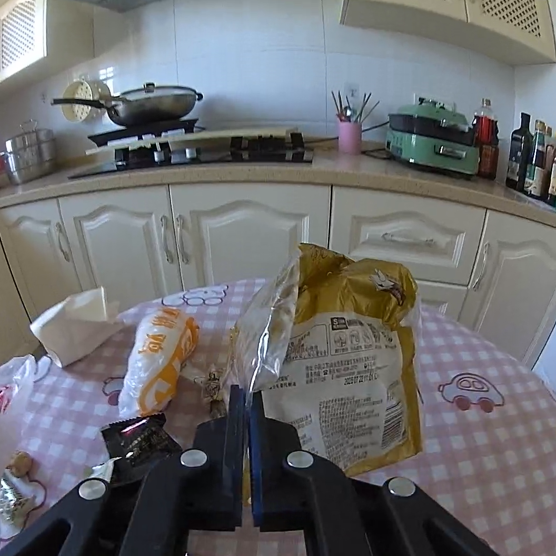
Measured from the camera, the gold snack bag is 13.0 cm away.
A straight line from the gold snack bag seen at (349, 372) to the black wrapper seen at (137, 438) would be 15.8 cm long.
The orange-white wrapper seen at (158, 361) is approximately 4.0 cm in width.
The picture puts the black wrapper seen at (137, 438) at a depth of 21.1 cm.
